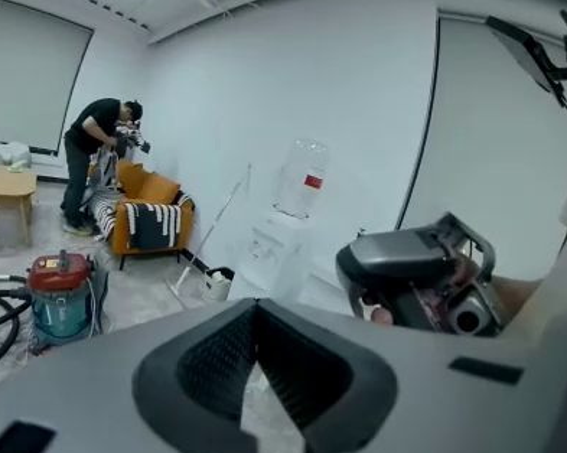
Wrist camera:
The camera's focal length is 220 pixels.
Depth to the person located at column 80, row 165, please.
Around 141.7 cm.
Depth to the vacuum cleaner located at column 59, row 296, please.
Around 64.9 cm.
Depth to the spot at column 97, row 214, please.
Around 155.2 cm.
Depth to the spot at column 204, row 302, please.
Around 160.9 cm.
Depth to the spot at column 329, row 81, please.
Around 129.5 cm.
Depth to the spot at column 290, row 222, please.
Around 121.1 cm.
